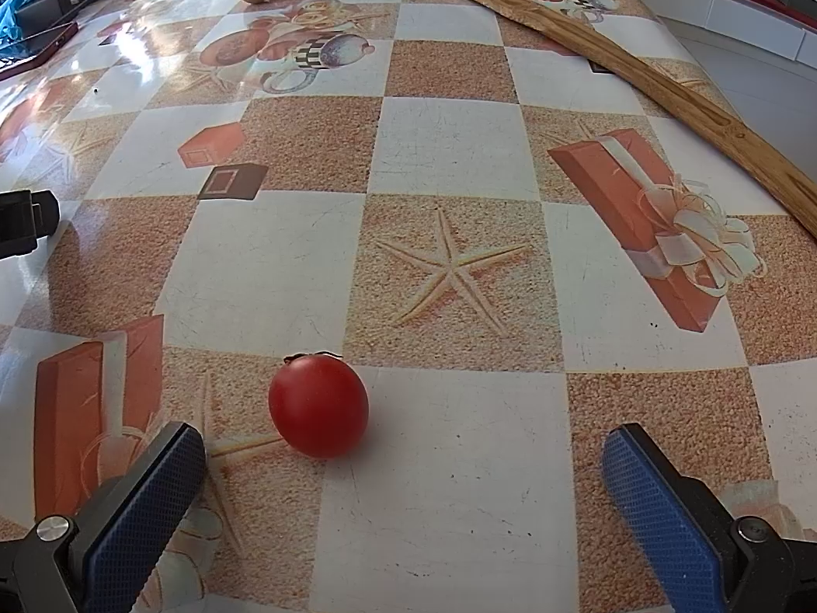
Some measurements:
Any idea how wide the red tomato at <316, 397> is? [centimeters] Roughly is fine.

2 centimeters

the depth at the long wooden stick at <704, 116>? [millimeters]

179 millimeters

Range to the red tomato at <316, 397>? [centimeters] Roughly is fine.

10 centimeters

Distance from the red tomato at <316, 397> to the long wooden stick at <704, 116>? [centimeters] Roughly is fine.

20 centimeters

